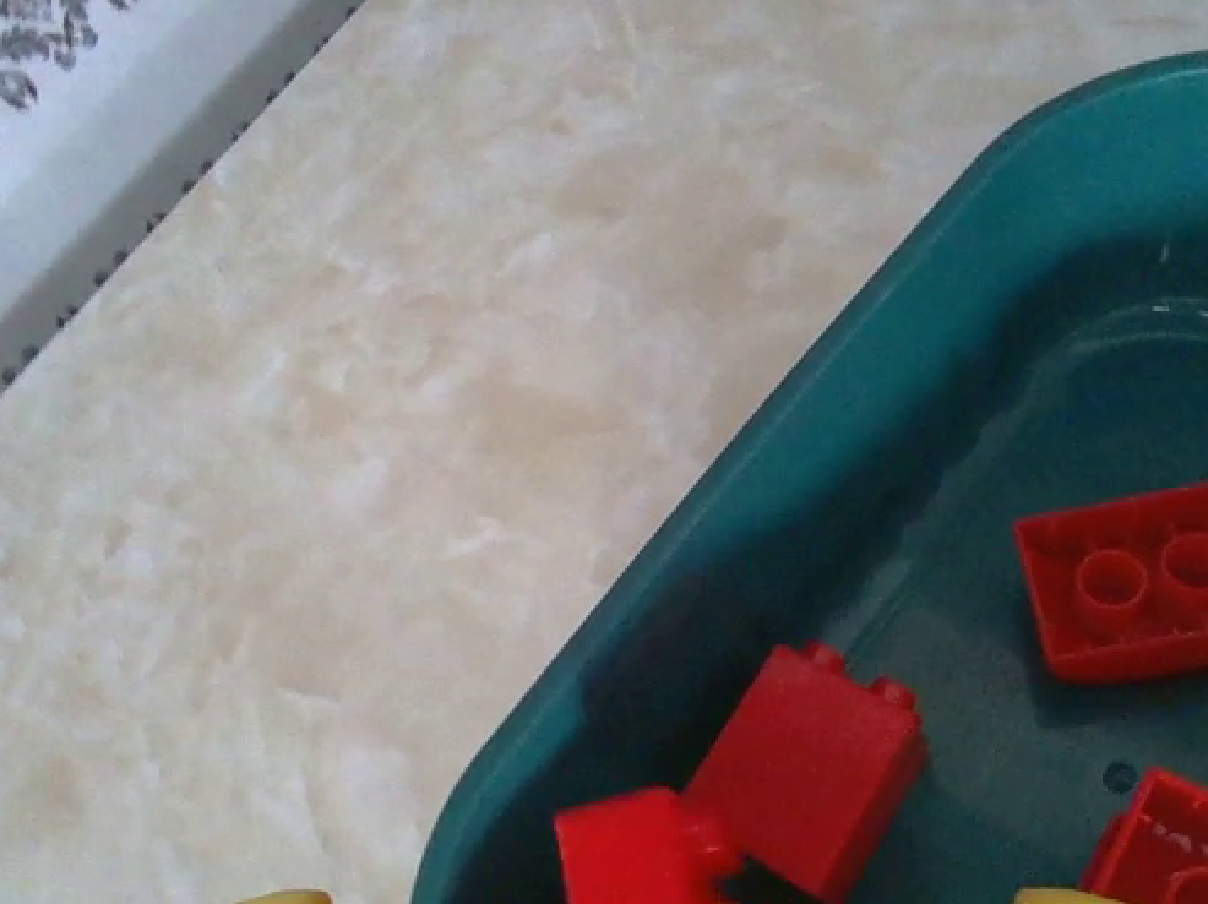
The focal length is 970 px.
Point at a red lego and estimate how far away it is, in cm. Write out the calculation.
Position in the image: (1177, 579)
Edge pixels: (1150, 493), (1185, 671)
Size in the image = sqrt((1185 - 1150)**2 + (671 - 493)**2) = 181 px
Physical size ~ 3.6 cm
Depth = focal length * physical size / size in the image = 970 * 3.6 / 181 = 19.3 cm
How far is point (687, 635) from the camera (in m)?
0.188
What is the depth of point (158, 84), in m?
0.421
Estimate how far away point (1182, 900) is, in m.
0.145
